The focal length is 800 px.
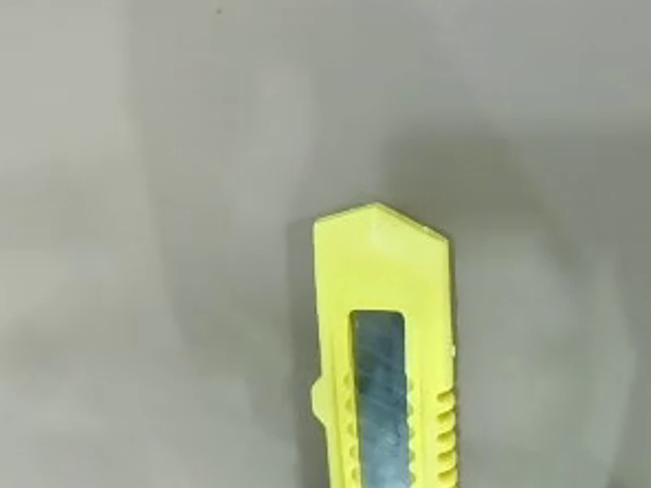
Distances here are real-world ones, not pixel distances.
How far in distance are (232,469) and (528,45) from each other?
0.10 m

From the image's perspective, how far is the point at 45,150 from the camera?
0.15 m

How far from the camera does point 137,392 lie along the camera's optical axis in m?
0.16

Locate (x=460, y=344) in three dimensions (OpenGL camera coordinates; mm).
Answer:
(24, -18, -138)

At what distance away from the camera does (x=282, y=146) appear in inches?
5.40

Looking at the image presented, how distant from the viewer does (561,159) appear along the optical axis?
0.13 metres

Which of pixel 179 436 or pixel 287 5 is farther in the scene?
pixel 179 436

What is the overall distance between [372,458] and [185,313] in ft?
0.15

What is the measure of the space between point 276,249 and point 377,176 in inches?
0.90

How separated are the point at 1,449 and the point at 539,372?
0.402 feet

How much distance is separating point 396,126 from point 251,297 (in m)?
0.04

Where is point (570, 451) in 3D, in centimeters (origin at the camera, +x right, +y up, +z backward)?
(4.5, -3.8, -13.8)

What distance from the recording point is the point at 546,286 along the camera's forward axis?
5.19 inches

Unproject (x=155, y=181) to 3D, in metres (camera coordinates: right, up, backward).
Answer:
(-0.032, 0.012, -0.145)

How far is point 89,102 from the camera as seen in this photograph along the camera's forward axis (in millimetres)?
144

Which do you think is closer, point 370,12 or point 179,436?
point 370,12

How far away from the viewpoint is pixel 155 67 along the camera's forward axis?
0.14 metres

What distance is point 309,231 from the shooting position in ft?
0.46

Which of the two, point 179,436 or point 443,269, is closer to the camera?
point 443,269

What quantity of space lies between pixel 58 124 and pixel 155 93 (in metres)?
0.02

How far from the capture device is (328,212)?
0.14 metres
